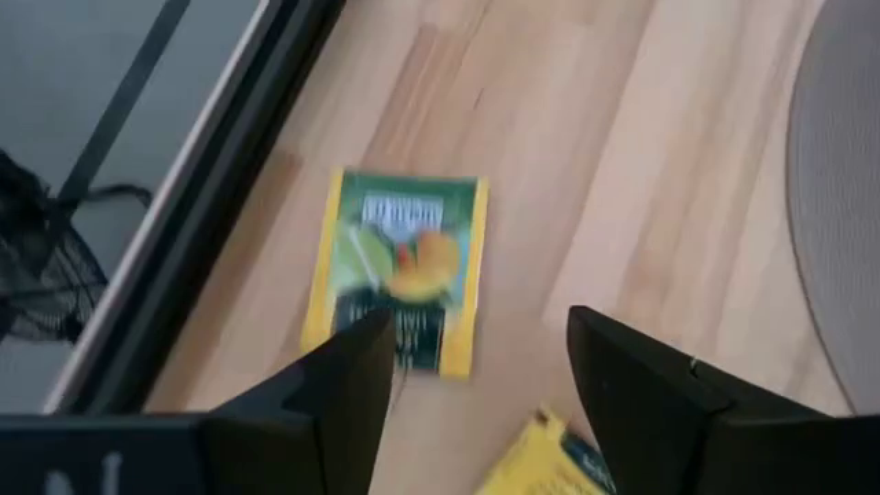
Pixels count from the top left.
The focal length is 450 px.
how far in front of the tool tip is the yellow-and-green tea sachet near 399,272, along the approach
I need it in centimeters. 6.1
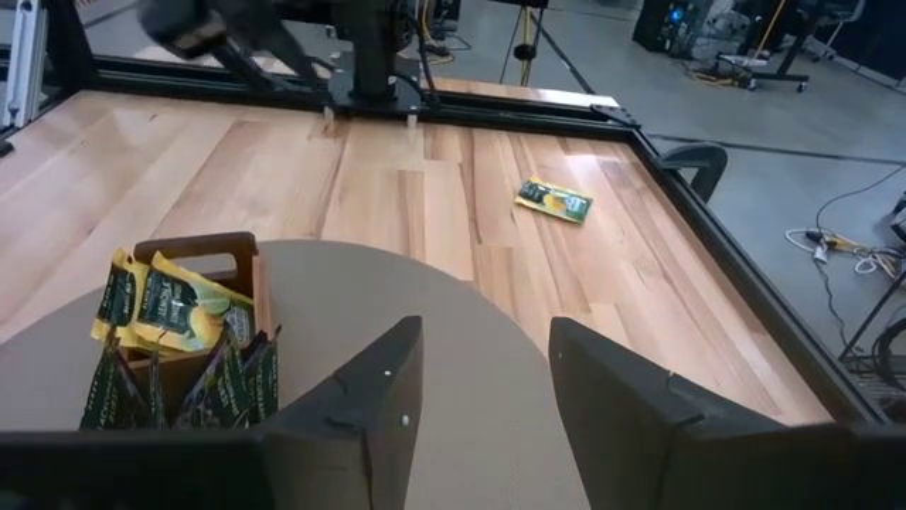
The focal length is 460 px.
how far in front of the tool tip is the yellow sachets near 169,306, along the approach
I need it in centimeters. 13.6
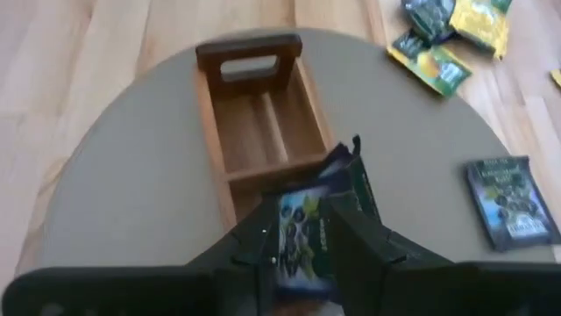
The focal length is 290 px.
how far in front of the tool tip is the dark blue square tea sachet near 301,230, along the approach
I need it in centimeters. 2.9
